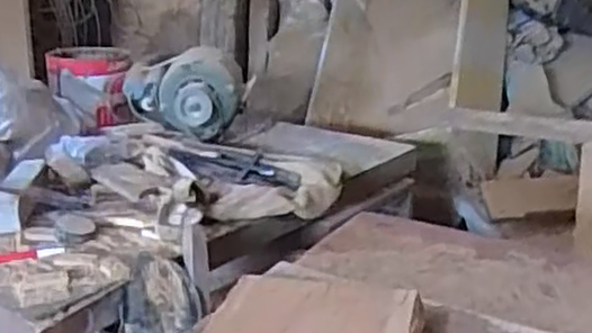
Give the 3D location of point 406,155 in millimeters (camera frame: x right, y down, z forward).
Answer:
(218, -21, 1539)

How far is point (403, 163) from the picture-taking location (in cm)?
153.1

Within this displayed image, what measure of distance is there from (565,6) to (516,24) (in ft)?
0.477

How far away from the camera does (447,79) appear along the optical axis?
1.935m

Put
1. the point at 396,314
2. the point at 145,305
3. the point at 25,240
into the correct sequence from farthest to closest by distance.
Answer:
the point at 25,240, the point at 145,305, the point at 396,314

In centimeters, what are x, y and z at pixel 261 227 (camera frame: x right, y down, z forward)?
(-5.3, 9.4, 119.6)

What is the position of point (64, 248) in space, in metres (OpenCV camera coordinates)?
(-0.316, 0.112, 1.054)

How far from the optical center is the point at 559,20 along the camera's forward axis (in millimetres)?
2047

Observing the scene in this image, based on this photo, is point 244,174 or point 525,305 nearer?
point 525,305

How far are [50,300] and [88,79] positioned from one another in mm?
719

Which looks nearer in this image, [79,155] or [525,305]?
[525,305]

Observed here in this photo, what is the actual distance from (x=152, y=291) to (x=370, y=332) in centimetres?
47.4

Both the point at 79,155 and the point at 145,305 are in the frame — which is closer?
the point at 145,305

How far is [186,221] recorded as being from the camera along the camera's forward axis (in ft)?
3.601

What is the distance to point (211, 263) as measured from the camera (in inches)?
45.07

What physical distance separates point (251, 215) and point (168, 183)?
14.5cm

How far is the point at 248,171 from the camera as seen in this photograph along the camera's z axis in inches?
51.94

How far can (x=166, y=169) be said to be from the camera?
128.4 cm

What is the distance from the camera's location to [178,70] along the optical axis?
4.972ft

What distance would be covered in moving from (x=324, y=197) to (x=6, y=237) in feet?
1.615

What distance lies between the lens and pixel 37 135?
1368 mm

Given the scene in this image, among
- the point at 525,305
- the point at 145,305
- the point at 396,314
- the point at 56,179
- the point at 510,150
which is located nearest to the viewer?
the point at 396,314

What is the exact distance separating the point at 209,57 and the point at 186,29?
875 millimetres
